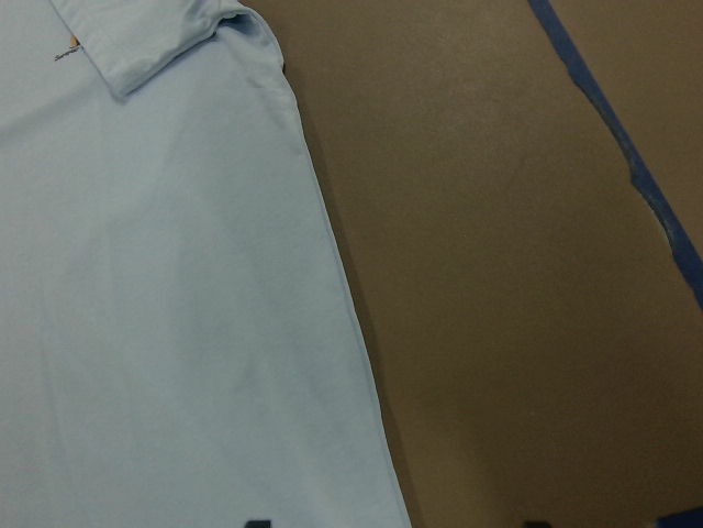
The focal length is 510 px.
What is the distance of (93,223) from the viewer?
0.33 meters

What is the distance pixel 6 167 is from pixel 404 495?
363 millimetres

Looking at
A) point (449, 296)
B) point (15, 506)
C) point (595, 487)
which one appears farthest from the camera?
point (15, 506)

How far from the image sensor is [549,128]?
0.27 meters

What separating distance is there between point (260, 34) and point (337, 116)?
0.09 metres

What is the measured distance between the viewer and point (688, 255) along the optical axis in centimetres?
22.7

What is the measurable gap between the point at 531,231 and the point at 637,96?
0.292ft

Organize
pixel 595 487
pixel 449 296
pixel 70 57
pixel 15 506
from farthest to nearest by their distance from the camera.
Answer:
pixel 70 57
pixel 15 506
pixel 449 296
pixel 595 487

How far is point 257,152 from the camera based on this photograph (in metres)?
0.32

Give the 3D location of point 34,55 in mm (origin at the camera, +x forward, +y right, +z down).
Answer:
(412, -259, -168)

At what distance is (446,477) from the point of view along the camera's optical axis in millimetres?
228

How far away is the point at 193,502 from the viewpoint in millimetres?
257

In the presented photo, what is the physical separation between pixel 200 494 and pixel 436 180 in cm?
20.3

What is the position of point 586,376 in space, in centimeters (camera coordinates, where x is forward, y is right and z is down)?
(22.4, 10.3, 5.0)

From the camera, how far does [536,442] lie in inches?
8.74

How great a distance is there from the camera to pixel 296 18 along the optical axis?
0.34 m

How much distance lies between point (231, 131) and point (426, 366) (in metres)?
0.19

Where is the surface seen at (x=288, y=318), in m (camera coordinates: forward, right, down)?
(0.273, -0.035, 0.030)

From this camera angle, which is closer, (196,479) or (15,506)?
(196,479)

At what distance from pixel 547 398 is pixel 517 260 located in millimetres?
66

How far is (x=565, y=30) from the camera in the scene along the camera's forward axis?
280 millimetres

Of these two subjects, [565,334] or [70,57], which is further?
[70,57]

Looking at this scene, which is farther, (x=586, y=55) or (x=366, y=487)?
(x=586, y=55)
